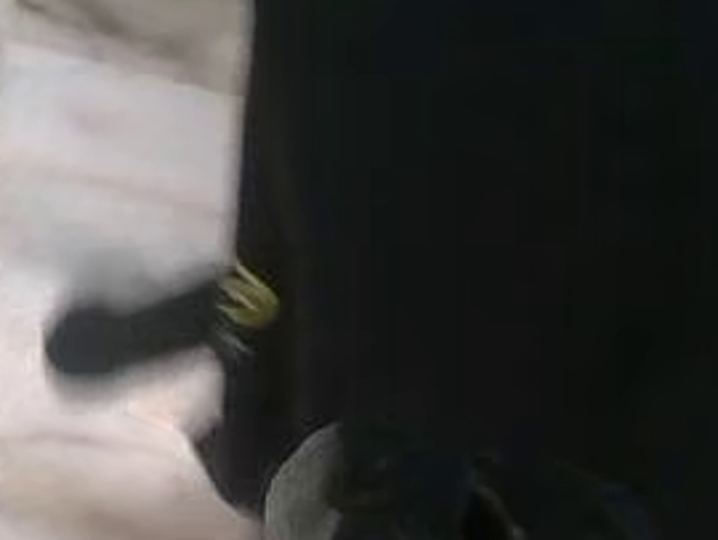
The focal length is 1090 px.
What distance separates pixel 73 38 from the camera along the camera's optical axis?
97.2 centimetres

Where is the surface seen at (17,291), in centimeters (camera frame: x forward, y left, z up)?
(83.7, 26.3, -1.8)

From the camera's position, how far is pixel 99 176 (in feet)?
2.962

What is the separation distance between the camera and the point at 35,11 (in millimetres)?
981

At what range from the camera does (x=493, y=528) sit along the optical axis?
72mm

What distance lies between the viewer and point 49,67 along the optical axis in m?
0.951

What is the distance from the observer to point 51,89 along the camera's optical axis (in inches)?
37.01

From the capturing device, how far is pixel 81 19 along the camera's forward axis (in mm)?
984

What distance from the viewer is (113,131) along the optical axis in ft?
3.044

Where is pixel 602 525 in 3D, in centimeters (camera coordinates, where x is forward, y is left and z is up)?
(7.1, -1.6, -1.7)

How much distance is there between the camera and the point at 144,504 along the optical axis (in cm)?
76.4

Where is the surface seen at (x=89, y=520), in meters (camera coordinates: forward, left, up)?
(0.751, 0.190, -0.178)
